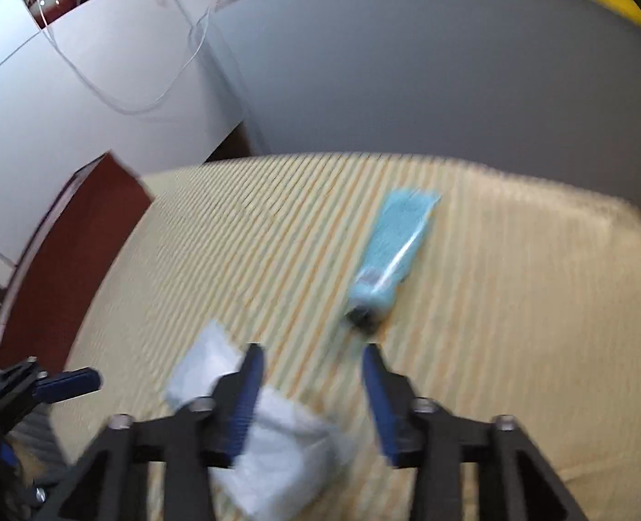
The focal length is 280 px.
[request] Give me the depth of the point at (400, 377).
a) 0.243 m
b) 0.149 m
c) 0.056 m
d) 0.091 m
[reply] d
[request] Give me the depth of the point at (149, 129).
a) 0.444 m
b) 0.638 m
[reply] a
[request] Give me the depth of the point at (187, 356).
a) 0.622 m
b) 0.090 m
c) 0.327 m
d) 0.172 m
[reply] d
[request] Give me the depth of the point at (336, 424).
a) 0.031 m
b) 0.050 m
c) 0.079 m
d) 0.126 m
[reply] d
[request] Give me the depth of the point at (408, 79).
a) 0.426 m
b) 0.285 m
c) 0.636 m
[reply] a
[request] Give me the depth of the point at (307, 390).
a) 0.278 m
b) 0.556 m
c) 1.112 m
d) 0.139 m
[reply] d
